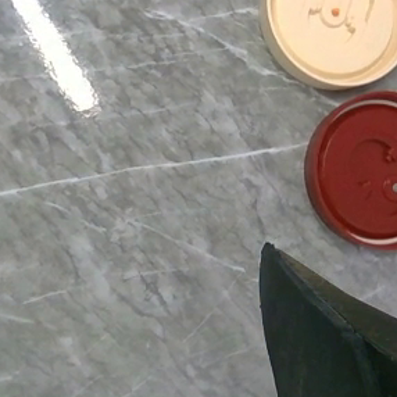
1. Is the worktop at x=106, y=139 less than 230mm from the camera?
no
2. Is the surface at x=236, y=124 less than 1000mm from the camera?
yes
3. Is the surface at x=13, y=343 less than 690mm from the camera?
yes
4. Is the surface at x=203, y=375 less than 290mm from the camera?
no
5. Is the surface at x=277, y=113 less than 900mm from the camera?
yes
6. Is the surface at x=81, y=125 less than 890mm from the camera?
yes
